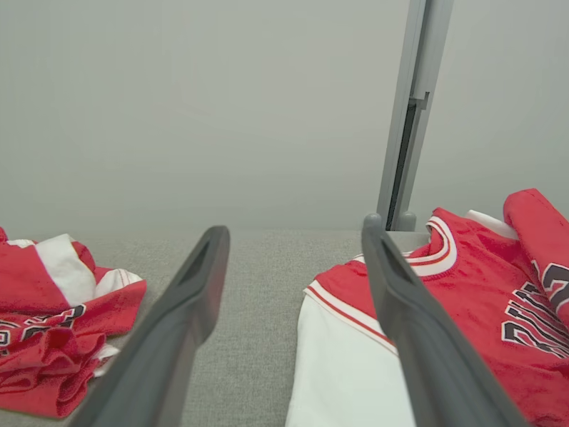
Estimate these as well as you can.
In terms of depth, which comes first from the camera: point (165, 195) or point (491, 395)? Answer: point (491, 395)
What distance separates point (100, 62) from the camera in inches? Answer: approximately 25.9 inches
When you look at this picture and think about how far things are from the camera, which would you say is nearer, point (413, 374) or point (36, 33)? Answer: point (413, 374)
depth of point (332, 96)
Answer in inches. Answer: approximately 26.7 inches
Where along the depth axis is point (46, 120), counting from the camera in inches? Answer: approximately 27.5 inches
